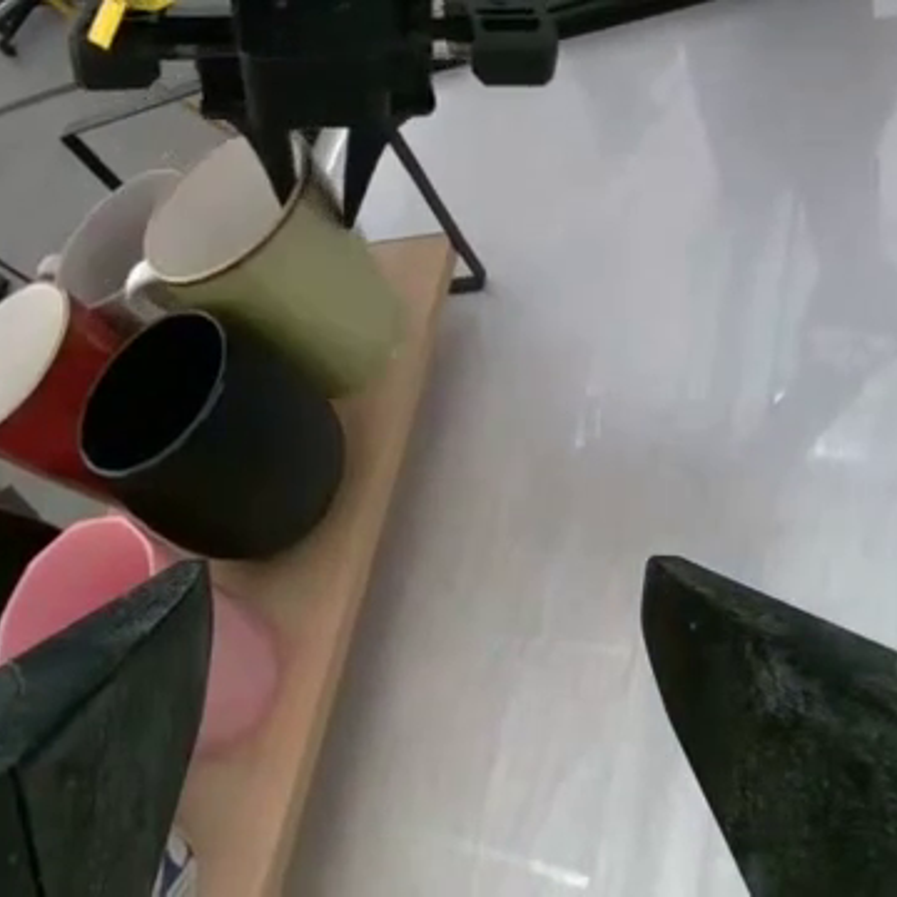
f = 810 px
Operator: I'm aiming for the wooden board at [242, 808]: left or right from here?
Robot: left
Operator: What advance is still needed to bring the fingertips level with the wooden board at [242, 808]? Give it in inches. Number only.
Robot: 7.2
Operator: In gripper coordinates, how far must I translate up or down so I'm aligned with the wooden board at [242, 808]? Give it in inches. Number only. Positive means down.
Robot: 8.3
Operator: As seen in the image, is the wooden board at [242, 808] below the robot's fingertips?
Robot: yes
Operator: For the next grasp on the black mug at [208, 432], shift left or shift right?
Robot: left
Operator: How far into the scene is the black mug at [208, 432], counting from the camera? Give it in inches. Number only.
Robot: 13.0
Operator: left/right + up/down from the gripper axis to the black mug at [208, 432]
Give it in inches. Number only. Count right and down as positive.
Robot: (-3.1, 1.9)
